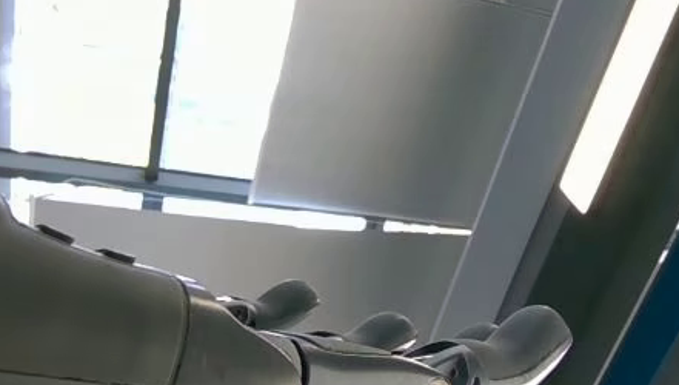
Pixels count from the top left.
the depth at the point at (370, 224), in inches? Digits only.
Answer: 95.8
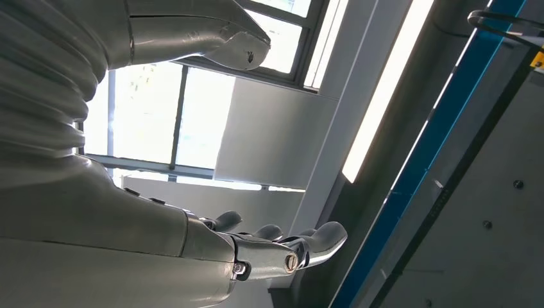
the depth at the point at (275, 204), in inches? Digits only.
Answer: 99.8
